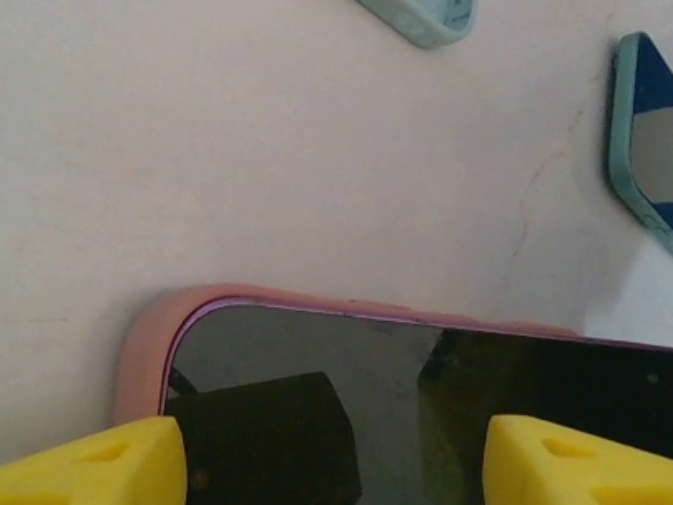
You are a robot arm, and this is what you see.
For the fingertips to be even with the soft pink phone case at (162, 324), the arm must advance 15 millimetres.
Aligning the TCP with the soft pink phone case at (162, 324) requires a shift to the left.
